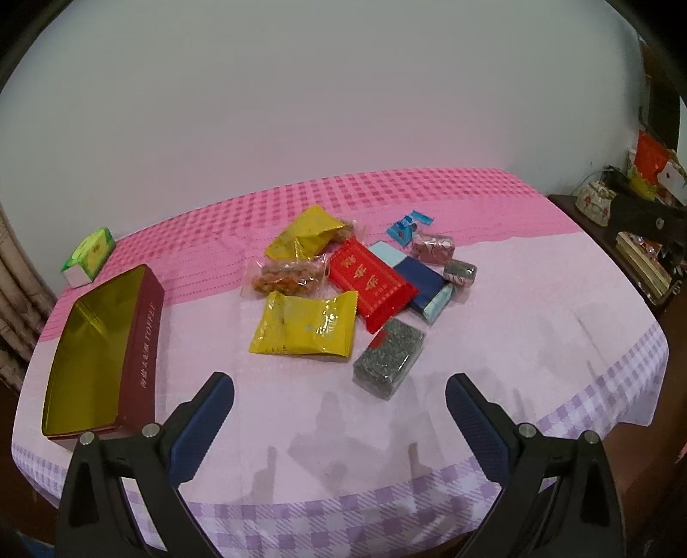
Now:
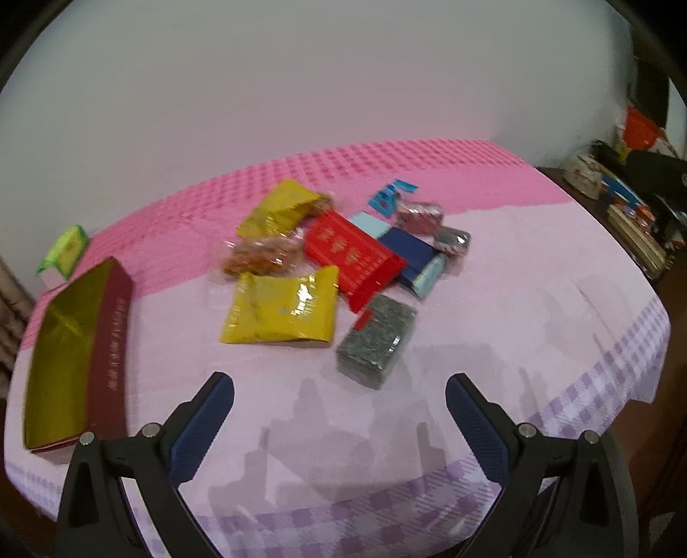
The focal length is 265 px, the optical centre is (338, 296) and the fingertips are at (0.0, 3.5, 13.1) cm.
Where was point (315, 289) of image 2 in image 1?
[337, 310]
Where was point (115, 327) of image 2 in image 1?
[147, 330]
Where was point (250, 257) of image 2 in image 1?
[279, 277]
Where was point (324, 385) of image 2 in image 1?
[340, 394]
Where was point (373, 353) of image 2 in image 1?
[385, 368]
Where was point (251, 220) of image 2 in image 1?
[280, 242]
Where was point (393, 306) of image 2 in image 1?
[404, 328]
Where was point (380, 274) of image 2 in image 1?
[395, 300]
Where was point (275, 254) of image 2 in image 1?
[301, 276]
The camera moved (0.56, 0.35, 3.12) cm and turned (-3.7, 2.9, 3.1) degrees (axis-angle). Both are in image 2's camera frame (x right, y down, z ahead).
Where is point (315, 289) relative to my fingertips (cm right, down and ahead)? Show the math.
Same point in image 1: (337, 310)
Lens distortion: small
With the camera's turn undone = (337, 310) rotated by (3.7, -2.9, -3.1) degrees = (324, 293)
Shift in x = 324 - 315 = 9 px, too small to triangulate
Depth by eye ≈ 21.9 cm
Right of the camera = (x - centre x) · depth / focal length = (315 - 338) · 21.9 / 265 = -1.9 cm
Down from the camera = (y - centre y) · depth / focal length = (289 - 296) · 21.9 / 265 = -0.6 cm
From the fingertips = (right, down, depth) - fingertips = (-1.9, -0.6, 21.9) - (0.0, 3.5, 13.1) = (-1.9, -4.1, 8.8) cm
Is that point where the fingertips would close? no
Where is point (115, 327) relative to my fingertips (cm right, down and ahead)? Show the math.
Same point in image 1: (147, 330)
Lens distortion: too large to triangulate
Depth by eye ≈ 20.2 cm
Right of the camera ≈ -23.4 cm
Down from the camera ≈ 3.2 cm
From the fingertips = (right, down, depth) - fingertips = (-23.4, 3.2, 20.2) - (0.0, 3.5, 13.1) = (-23.4, -0.3, 7.1) cm
Is that point where the fingertips would close? no
